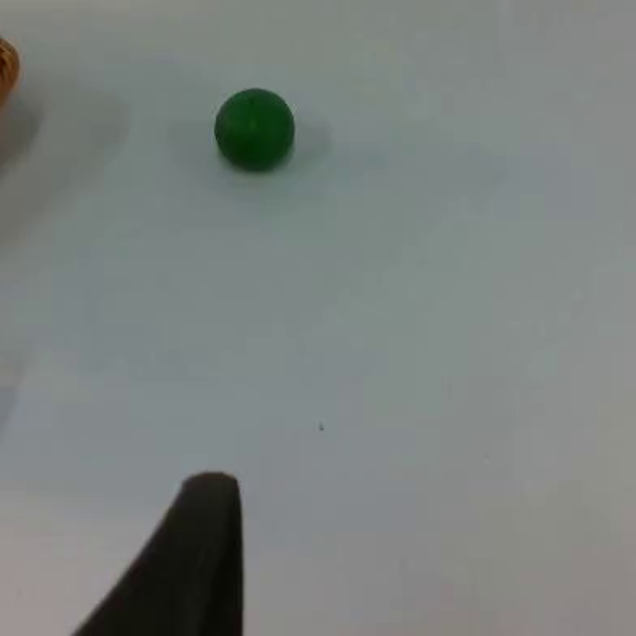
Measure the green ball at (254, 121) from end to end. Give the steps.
Real size ≈ 4.4 cm
Edge pixels: (254, 90), (254, 171)
Size in pixels = 171 - 90 = 81 px
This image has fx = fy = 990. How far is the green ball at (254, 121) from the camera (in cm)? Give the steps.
Distance = focal length × real size / size in pixels = 990 × 4.4 / 81 = 53.8 cm
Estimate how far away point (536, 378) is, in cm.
46.2
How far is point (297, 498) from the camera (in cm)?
42.6
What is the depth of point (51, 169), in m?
0.562
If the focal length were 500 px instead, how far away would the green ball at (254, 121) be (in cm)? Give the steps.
Distance = focal length × real size / size in pixels = 500 × 4.4 / 81 = 27.2 cm
